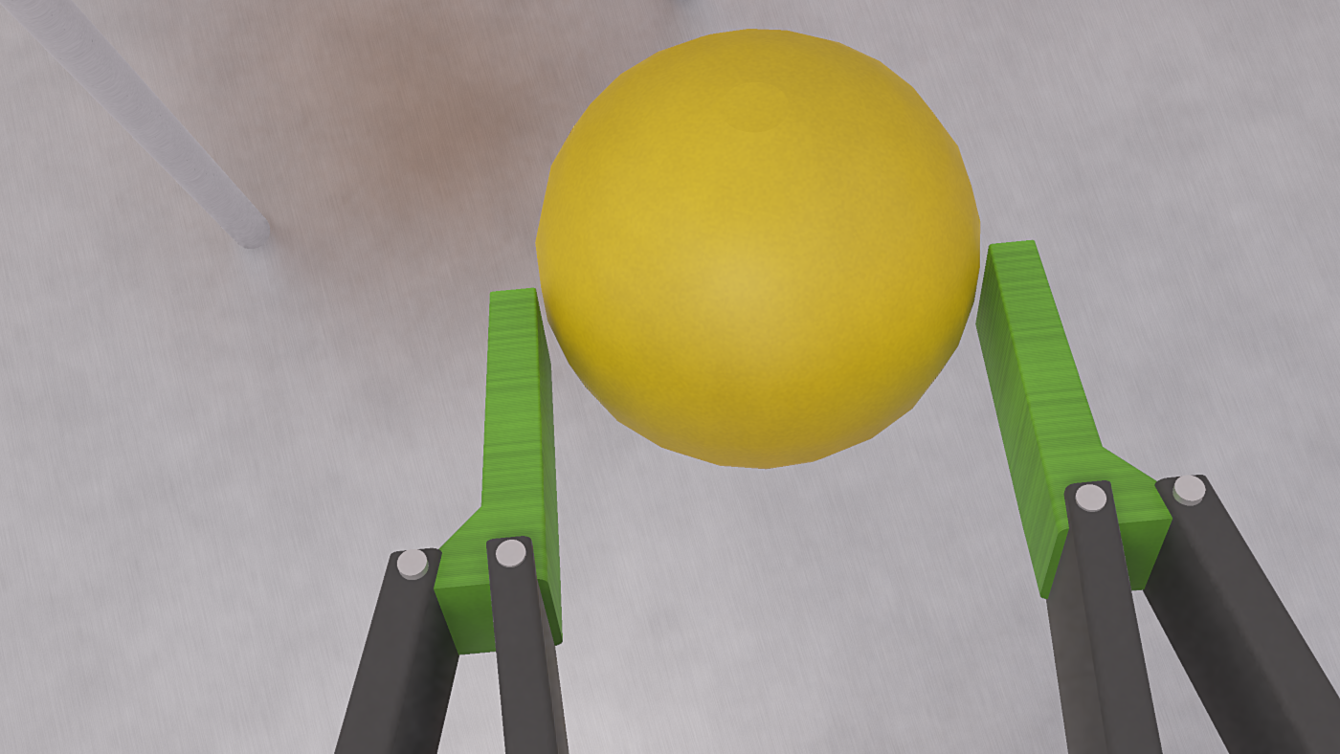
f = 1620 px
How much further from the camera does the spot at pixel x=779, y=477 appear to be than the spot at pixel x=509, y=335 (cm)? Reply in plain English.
by 89.7 cm

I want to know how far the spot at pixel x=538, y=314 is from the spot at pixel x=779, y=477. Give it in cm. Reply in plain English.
Around 90.1 cm.

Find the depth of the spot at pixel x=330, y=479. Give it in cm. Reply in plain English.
Looks like 117.8 cm.

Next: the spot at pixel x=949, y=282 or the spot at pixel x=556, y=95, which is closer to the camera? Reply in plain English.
Going with the spot at pixel x=949, y=282.

